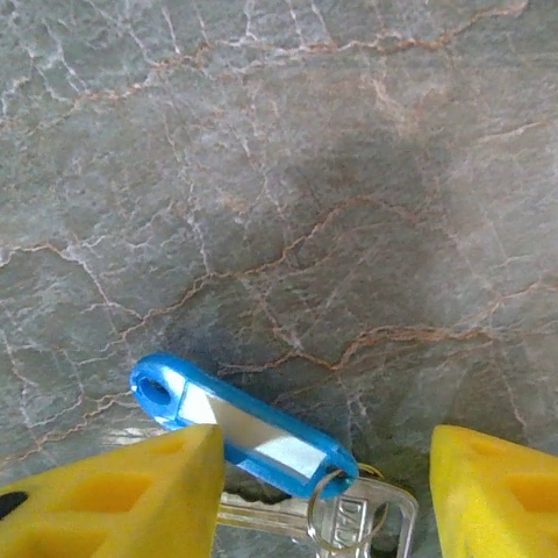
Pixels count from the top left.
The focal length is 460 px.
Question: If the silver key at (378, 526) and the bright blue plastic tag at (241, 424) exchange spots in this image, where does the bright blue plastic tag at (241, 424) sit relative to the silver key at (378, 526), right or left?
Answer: right

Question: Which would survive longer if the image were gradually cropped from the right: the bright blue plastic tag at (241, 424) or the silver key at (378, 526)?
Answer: the bright blue plastic tag

